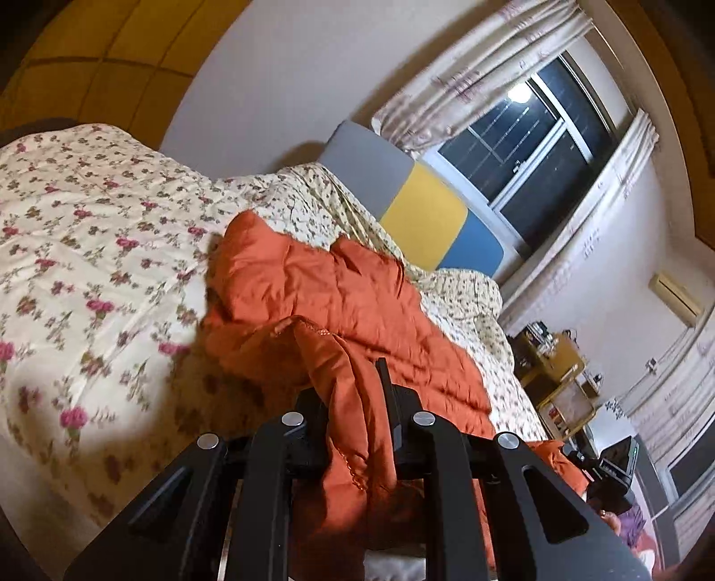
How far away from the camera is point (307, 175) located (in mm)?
1050

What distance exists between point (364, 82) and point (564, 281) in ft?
5.956

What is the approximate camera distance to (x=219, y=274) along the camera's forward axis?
0.286 meters

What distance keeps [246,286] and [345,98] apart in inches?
54.55

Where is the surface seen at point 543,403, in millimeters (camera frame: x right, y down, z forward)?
(1433, 801, 1655)

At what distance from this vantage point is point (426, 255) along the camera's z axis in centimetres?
130.7

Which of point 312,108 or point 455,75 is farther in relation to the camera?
point 312,108

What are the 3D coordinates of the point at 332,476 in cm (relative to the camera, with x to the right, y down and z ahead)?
(-0.7, 4.9, 6.5)

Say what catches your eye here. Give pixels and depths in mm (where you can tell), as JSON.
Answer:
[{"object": "headboard", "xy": [424, 215], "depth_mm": 1237}, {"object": "orange quilted jacket", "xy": [321, 295], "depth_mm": 323}, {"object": "floral bedspread", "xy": [89, 250]}, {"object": "dark window", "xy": [536, 148]}]

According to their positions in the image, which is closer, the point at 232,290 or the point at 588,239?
the point at 232,290

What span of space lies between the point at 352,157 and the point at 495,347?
3.641 ft

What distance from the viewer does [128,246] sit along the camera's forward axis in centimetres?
25.0

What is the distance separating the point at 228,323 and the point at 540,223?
2114 millimetres

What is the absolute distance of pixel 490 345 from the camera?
4.073ft

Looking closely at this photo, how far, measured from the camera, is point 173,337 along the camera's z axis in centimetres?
22.2

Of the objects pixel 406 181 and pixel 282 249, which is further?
pixel 406 181

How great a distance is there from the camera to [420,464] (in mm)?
67

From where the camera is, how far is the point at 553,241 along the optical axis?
1460 mm
